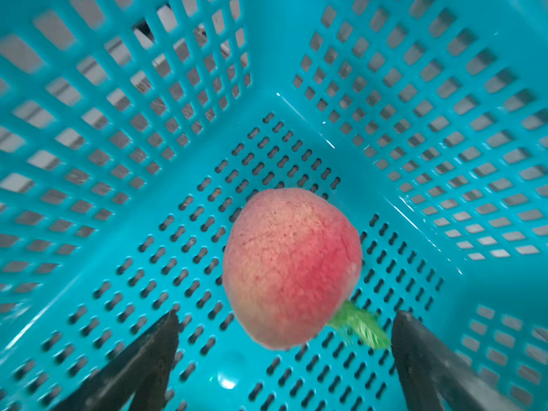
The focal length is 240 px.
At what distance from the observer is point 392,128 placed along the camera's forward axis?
0.128 metres

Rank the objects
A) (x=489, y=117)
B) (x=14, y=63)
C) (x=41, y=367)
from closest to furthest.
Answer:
1. (x=14, y=63)
2. (x=489, y=117)
3. (x=41, y=367)

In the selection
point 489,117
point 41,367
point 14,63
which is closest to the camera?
point 14,63

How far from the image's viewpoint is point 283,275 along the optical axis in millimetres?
85

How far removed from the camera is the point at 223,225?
0.476 ft

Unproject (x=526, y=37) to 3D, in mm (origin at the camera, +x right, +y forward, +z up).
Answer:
(90, 77, 56)

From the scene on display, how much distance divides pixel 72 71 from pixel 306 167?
0.389 feet

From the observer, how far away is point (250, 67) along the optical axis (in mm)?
138

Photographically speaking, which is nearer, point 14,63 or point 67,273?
point 14,63

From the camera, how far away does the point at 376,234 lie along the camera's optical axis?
6.12 inches

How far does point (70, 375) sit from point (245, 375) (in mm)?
87

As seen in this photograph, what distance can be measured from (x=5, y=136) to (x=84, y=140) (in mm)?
20

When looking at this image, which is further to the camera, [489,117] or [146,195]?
[146,195]

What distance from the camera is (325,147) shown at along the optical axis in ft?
0.522

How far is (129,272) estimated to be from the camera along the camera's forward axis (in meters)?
0.136

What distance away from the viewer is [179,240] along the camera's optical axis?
5.57 inches

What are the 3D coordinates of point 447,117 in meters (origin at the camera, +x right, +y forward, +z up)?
(0.084, 0.107, 0.040)

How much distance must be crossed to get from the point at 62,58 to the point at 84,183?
0.162ft

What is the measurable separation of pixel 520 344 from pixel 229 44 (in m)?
0.207

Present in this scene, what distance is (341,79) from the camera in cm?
12.8

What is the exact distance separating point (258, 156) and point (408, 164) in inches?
3.65

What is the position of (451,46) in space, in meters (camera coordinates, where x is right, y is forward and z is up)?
(0.074, 0.092, 0.062)

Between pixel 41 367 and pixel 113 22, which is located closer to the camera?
pixel 113 22
